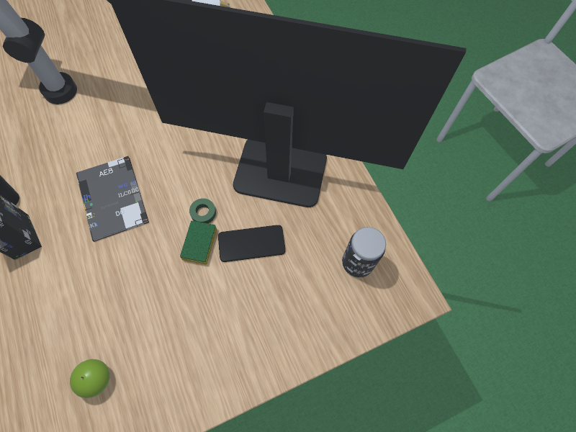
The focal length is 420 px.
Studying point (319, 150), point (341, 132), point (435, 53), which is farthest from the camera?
point (319, 150)

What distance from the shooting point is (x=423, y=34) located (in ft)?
7.930

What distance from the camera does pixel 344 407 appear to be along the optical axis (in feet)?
5.355

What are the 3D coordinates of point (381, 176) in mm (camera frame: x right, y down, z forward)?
(451, -193, 2043)

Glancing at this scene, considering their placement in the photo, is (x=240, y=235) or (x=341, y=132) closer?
(x=341, y=132)

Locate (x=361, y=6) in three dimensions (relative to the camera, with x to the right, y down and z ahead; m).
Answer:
(0.437, -1.243, 2.499)

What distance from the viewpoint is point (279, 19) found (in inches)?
25.61

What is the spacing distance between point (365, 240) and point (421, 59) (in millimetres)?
367

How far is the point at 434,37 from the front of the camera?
2.410 metres

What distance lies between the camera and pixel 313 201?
3.445ft

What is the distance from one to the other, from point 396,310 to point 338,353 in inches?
6.49

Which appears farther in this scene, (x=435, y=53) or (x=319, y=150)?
(x=319, y=150)

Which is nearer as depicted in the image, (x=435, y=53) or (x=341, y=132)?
(x=435, y=53)

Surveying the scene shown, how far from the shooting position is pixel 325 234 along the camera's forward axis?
1.027 metres

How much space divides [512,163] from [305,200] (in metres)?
1.499

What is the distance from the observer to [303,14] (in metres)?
2.463

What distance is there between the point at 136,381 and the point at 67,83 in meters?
0.809

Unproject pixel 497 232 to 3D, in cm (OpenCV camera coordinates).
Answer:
(95.9, 7.4, 193.5)

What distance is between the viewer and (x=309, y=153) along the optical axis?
1.106m

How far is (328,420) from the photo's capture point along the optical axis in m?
1.613

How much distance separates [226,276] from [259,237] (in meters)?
0.120

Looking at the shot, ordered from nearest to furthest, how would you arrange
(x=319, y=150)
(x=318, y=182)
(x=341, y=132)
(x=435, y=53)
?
(x=435, y=53), (x=341, y=132), (x=319, y=150), (x=318, y=182)

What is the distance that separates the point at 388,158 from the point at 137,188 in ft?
2.018
